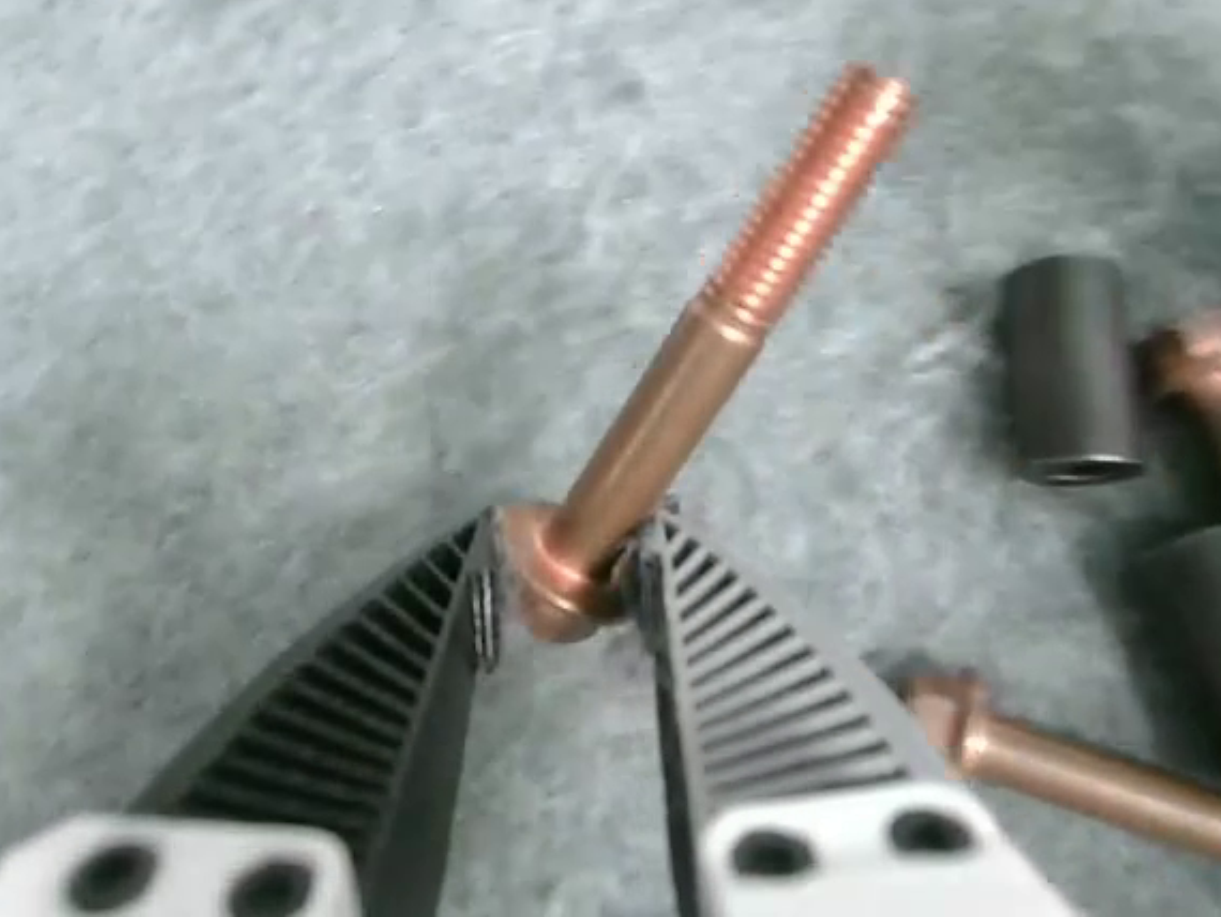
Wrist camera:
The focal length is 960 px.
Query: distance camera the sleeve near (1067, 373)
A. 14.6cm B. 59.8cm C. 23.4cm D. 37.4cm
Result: A
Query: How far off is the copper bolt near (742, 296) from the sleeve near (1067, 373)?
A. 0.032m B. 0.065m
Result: B
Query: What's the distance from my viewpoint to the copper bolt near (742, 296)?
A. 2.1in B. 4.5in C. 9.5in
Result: B
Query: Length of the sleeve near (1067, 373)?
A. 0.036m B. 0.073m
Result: A
